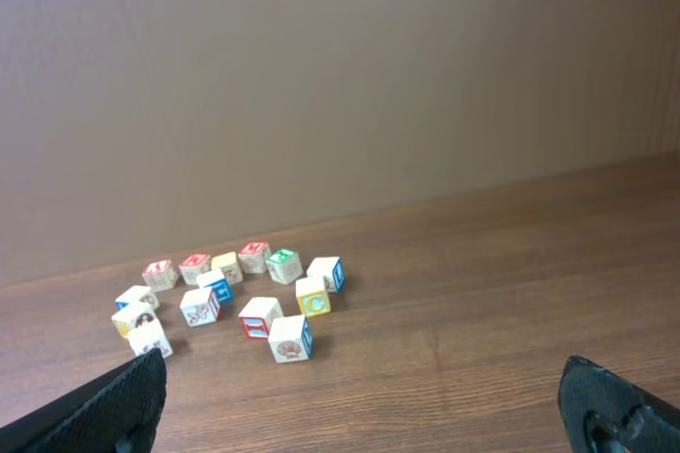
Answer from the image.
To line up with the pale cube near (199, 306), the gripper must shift left.
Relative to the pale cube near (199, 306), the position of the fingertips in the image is lower.
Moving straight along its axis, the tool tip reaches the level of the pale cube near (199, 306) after 12 in.
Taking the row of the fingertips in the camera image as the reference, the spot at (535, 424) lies below it.
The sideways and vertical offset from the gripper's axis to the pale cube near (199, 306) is 7 in left and 8 in down.
